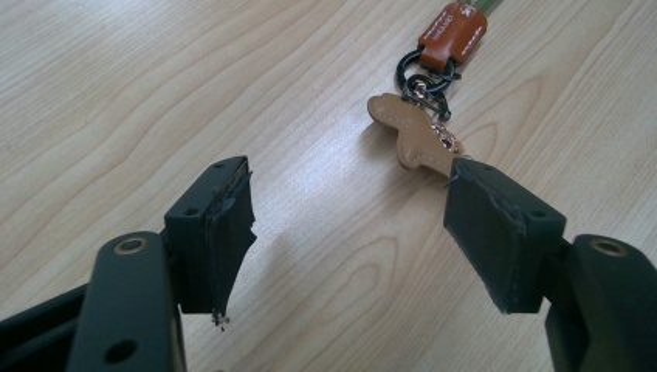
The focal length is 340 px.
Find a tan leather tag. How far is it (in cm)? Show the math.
Location: (411, 135)
Edge pixels: (378, 96), (444, 175)
Size in the image = sqrt((444 - 378)**2 + (175 - 96)**2) = 103 px
Real size ~ 4.4 cm
Depth = focal length * real size / size in the image = 340 * 4.4 / 103 = 14.5 cm
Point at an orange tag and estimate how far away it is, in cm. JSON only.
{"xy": [453, 31], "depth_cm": 16.6}
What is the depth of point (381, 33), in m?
0.180
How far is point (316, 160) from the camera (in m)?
0.154
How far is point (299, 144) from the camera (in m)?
0.157
